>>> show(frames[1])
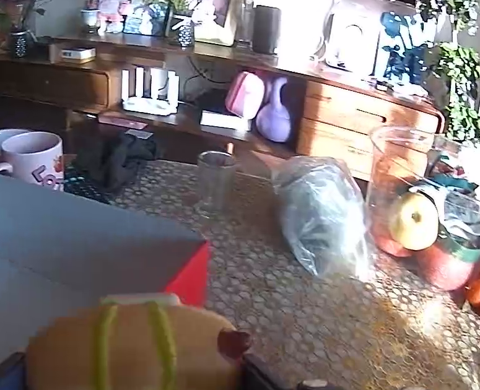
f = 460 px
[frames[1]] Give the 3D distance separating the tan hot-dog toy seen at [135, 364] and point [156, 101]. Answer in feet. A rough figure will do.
From the tan hot-dog toy seen at [135, 364] to point [156, 101] it is 7 feet.
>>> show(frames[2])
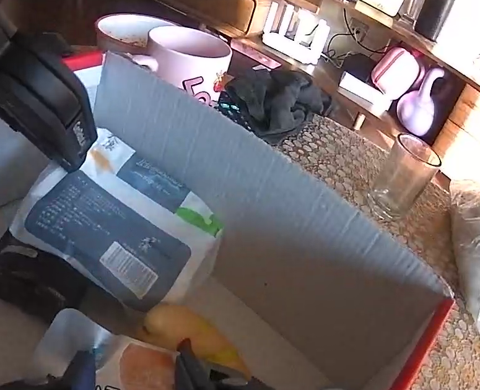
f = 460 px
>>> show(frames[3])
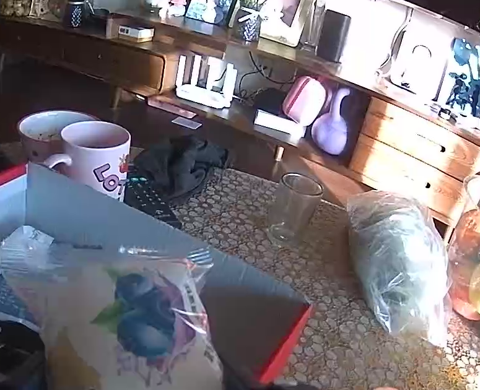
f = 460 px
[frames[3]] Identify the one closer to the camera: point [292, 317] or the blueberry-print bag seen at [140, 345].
In the comparison between point [292, 317] and the blueberry-print bag seen at [140, 345], the closer to the camera is the blueberry-print bag seen at [140, 345].
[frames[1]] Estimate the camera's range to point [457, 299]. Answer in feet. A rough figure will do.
Looking through the camera, point [457, 299] is about 2 feet away.
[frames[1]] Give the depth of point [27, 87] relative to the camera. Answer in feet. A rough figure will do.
The depth of point [27, 87] is 7 feet.
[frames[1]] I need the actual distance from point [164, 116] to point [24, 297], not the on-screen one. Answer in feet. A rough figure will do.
The direct distance between point [164, 116] and point [24, 297] works out to 5 feet.
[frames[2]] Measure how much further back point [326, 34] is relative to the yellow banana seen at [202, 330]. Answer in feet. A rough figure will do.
Measured from the camera, point [326, 34] sits behind the yellow banana seen at [202, 330] by 5 feet.
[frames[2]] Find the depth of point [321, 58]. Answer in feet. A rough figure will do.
The camera is separated from point [321, 58] by 6 feet.
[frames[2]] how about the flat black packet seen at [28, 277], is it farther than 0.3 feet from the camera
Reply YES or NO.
YES
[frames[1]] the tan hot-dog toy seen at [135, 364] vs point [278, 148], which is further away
Measured from the camera, the farther of the tan hot-dog toy seen at [135, 364] and point [278, 148] is point [278, 148].
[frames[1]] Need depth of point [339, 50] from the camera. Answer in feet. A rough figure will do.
Relative to the camera, point [339, 50] sits at a depth of 6 feet.
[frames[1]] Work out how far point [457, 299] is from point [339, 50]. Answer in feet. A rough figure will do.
The distance from point [457, 299] to point [339, 50] is 5 feet.
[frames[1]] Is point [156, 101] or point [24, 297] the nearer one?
Weighing point [156, 101] against point [24, 297] for camera distance, the nearer is point [24, 297].
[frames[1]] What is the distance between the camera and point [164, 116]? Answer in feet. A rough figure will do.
The depth of point [164, 116] is 7 feet.
